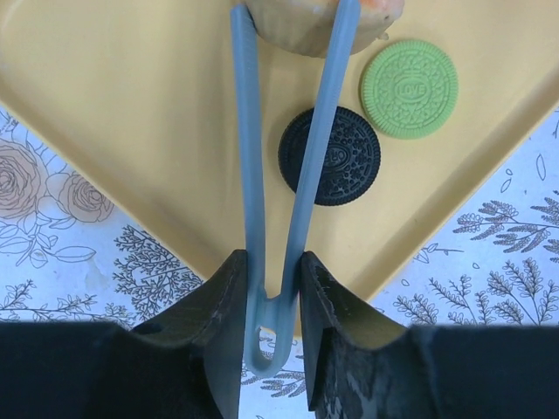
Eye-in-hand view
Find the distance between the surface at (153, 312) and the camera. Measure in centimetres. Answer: 19.3
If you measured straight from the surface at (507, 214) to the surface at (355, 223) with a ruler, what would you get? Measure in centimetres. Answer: 7.9
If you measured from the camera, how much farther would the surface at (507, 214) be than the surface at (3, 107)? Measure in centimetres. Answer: 2.8
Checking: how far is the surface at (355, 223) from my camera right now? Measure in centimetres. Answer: 18.7
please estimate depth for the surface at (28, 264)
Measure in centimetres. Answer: 18.8
